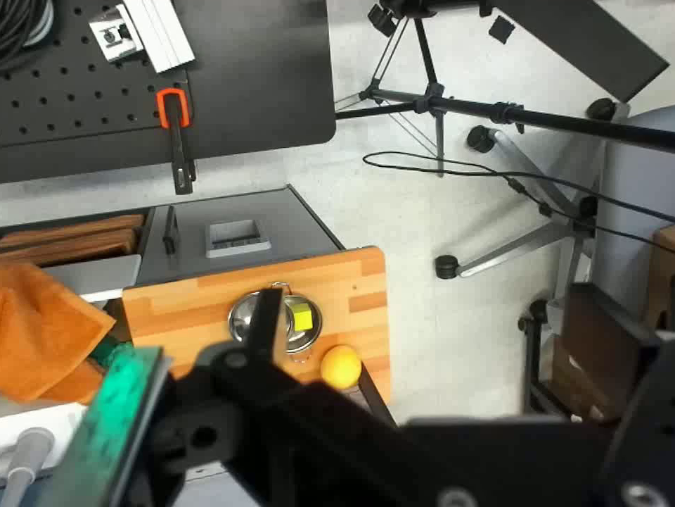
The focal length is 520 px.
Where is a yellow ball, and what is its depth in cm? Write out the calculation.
Position in the image: (340, 363)
Edge pixels: (326, 352), (356, 382)
Size in the image = √((356 - 326)² + (382 - 352)²) = 42 px
Real size ≈ 6.6 cm
Distance = focal length × real size / size in the image = 520 × 6.6 / 42 = 81.7 cm
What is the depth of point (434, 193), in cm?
138.0
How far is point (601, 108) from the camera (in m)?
1.401
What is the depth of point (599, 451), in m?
0.087
